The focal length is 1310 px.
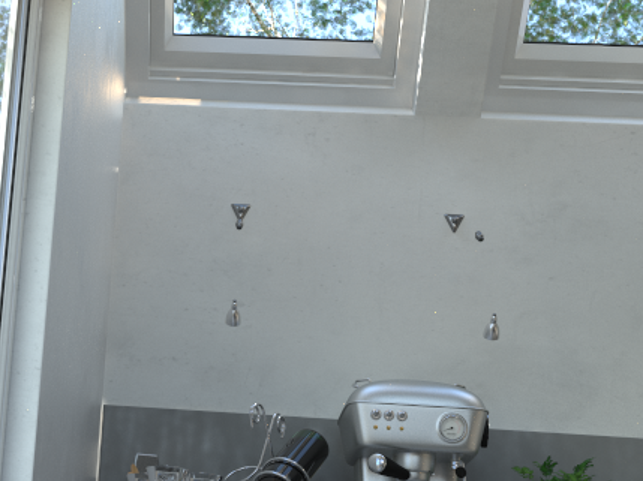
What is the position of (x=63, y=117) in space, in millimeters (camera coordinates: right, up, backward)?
(-484, 235, -2471)

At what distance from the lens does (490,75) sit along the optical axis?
3.84m

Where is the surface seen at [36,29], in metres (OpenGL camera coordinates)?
(-0.53, 0.40, -2.47)

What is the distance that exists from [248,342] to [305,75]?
82cm

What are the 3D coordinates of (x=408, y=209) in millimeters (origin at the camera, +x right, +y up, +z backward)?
(233, 83, -3707)

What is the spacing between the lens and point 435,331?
11.8 ft

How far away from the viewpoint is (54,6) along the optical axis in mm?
2525

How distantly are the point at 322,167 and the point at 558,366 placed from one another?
2.71 ft

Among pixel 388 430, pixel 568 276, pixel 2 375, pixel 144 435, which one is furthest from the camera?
pixel 568 276

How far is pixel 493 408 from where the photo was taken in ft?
11.6

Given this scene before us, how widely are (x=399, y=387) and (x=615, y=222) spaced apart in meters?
0.92

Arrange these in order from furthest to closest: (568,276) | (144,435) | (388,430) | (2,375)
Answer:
(568,276), (144,435), (388,430), (2,375)

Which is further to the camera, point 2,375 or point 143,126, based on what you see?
point 143,126

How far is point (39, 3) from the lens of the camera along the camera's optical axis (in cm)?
249

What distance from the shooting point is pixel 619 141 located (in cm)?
382

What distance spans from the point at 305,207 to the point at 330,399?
0.54m

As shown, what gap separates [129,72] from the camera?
12.4ft

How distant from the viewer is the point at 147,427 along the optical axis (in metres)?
3.44

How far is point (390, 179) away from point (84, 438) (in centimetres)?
119

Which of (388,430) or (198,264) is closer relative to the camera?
(388,430)

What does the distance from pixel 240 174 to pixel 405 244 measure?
1.61ft

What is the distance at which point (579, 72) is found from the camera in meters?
3.91

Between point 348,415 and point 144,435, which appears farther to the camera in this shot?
point 144,435
